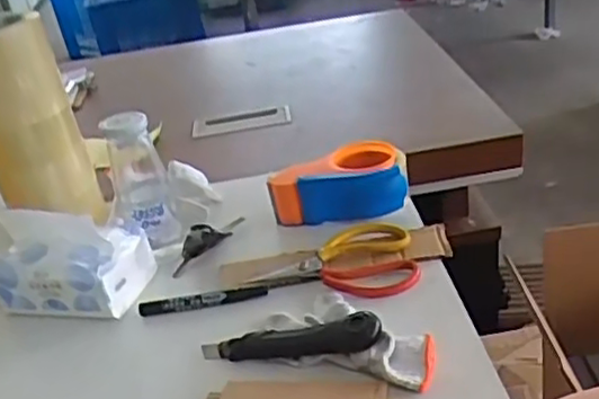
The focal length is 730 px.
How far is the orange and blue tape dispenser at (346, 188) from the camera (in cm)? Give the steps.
Edges: (269, 193), (407, 174)
Real size across the view: about 16.5 cm
Size in pixels = sqrt((407 - 269)^2 + (193 - 174)^2) = 139 px
Distance from the camera = focal length * real size / size in pixels = 730 * 16.5 / 139 = 86.7 cm
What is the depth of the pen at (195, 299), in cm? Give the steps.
Edges: (138, 310), (268, 291)
Real size across the view: about 13.5 cm
Size in pixels = sqrt((268 - 138)^2 + (310 - 291)^2) = 131 px
Distance from the camera = focal length * real size / size in pixels = 730 * 13.5 / 131 = 75.2 cm
